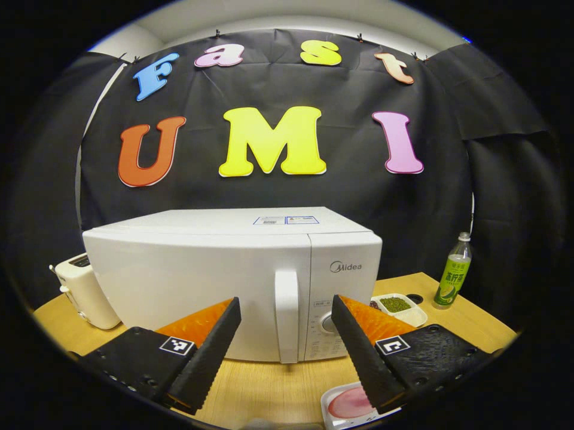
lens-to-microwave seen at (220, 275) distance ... 6.4 inches
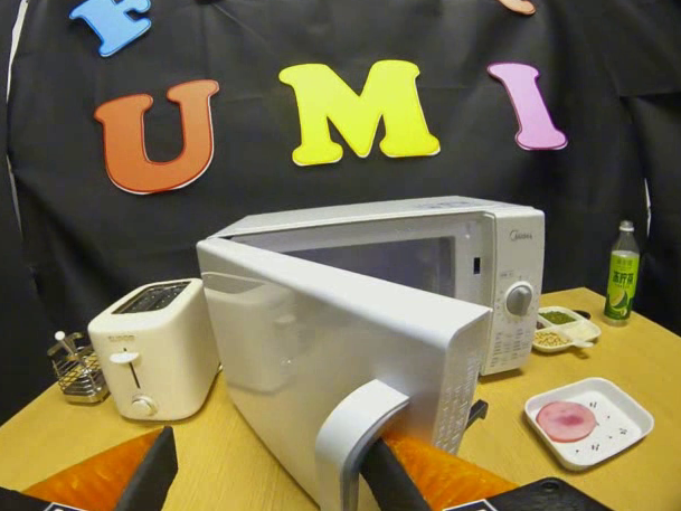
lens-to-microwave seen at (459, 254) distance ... 16.3 inches
